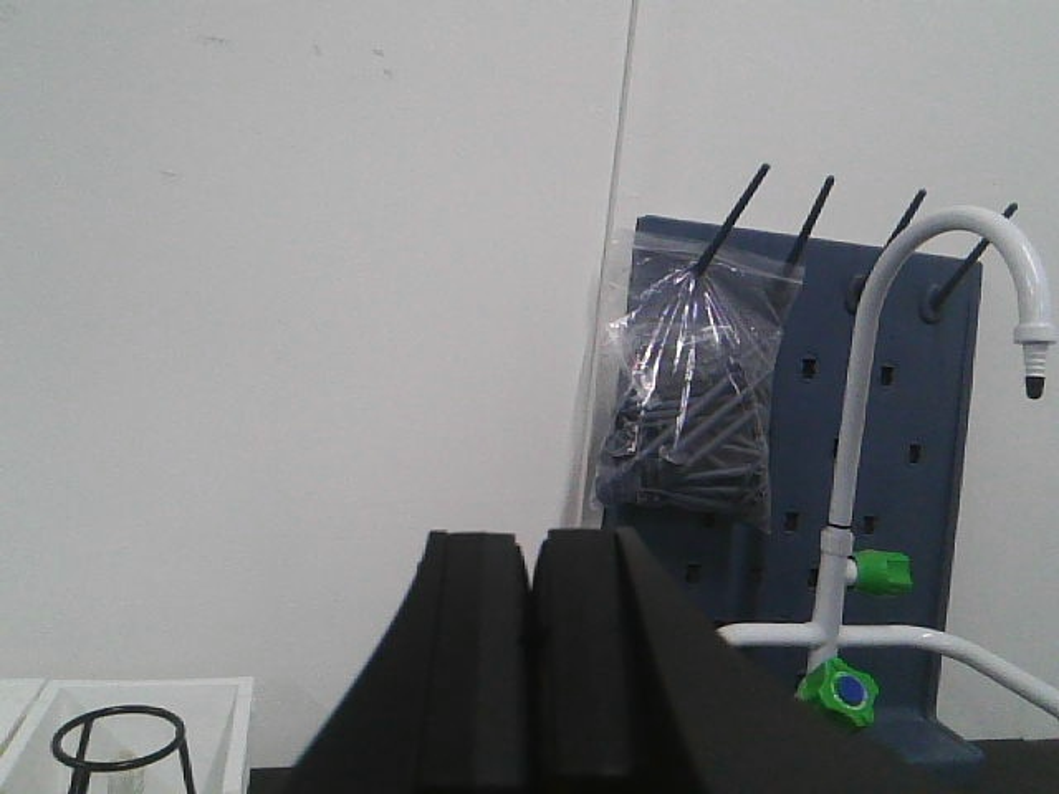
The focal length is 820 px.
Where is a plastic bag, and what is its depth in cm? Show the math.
Position in the image: (697, 343)
Edge pixels: (675, 505), (710, 263)
Apparent size = sqrt((710 - 675)^2 + (505 - 263)^2) = 245 px
Physical size ≈ 23.4 cm
Distance = focal length * physical size / apparent size = 820 * 23.4 / 245 = 78.3 cm
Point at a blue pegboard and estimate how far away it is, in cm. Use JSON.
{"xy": [745, 574], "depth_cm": 83.7}
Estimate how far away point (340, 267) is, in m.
0.743
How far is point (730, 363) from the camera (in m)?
0.770
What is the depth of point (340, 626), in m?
0.768
